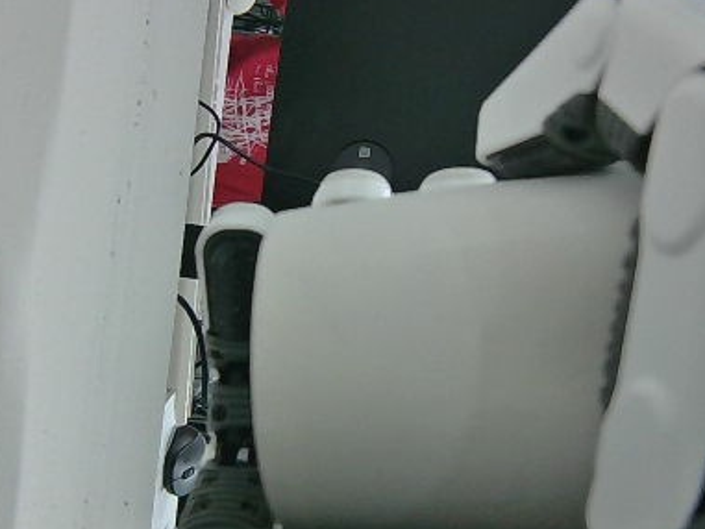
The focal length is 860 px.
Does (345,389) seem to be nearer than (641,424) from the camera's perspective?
No

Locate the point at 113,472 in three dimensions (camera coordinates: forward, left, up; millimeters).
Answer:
(316, 88, -77)

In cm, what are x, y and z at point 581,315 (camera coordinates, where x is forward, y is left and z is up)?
(9.9, -2.7, -0.6)

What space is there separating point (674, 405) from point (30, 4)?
16.5 centimetres

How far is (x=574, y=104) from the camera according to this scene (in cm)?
10.2

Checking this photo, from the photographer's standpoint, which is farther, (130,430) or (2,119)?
(130,430)

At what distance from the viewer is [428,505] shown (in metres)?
0.10

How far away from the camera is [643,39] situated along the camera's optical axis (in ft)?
0.30

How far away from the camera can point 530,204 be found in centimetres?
10.6

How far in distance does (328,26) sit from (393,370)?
0.55m

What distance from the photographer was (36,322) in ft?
0.71

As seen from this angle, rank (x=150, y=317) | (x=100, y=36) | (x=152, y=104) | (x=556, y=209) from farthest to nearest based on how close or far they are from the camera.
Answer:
(x=150, y=317), (x=152, y=104), (x=100, y=36), (x=556, y=209)

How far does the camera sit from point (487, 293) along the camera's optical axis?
103mm

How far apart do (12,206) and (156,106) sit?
0.457ft

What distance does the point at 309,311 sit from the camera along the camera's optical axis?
0.363ft

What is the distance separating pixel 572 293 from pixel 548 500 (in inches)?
0.97

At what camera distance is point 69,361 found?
0.25 metres

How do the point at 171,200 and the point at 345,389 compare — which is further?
the point at 171,200

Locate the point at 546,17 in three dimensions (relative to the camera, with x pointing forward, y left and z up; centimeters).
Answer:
(61.2, -13.8, 17.6)

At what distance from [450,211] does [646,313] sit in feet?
0.11

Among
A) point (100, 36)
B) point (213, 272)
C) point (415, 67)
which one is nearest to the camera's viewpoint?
point (213, 272)

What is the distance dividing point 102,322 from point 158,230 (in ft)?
0.26

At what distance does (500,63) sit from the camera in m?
0.61
